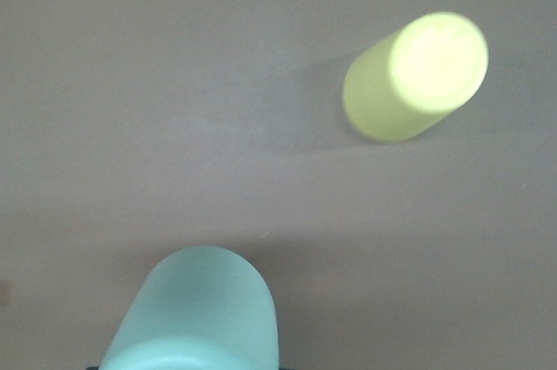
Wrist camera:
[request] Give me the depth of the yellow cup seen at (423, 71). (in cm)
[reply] roughly 24.8 centimeters
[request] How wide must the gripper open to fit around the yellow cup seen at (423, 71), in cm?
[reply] roughly 6.1 centimeters
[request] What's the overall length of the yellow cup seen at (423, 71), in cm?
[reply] roughly 10.1 centimeters
